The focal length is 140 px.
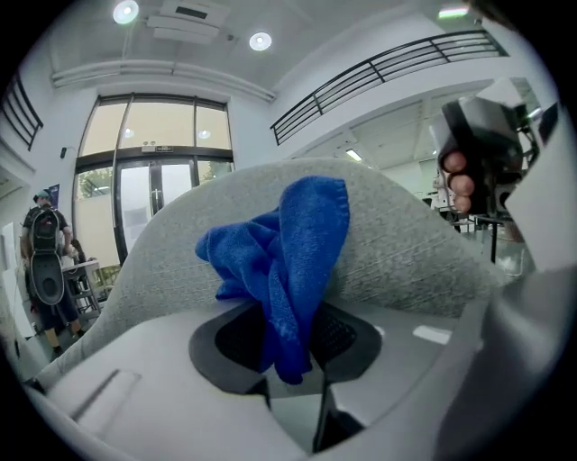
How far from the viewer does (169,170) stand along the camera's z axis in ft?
6.980

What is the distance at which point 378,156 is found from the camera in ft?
12.730

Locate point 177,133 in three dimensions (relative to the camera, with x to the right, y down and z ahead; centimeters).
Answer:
(-242.5, -213.8, 217.7)

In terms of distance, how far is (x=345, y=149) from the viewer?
357.1 centimetres

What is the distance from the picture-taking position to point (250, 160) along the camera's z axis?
10.604ft

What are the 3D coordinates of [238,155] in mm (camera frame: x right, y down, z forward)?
(-1178, -1849, 3066)

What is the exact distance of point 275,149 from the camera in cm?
367.4

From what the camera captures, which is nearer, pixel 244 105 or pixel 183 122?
pixel 183 122

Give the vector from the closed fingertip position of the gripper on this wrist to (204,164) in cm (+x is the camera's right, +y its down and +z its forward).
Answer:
(-185.8, -152.8, 254.8)

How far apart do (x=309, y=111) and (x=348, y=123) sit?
1192mm

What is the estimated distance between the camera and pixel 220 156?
113.16 inches

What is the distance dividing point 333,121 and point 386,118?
130.2 cm

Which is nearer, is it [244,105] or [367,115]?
[367,115]

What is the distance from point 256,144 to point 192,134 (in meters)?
1.659

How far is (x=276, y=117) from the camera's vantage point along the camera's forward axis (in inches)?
137.84

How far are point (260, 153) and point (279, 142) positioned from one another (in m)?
0.767

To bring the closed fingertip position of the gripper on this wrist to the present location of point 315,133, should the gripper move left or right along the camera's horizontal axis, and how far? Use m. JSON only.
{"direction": "right", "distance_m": 0.670}

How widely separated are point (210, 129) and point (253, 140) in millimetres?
1185

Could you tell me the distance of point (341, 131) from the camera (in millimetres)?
2530

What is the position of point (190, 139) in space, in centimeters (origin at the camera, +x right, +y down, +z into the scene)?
(-217.2, -206.4, 240.1)

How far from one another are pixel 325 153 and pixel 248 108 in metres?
2.715

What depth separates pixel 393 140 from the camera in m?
2.942

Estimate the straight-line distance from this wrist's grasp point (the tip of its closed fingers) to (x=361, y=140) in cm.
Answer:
447.5
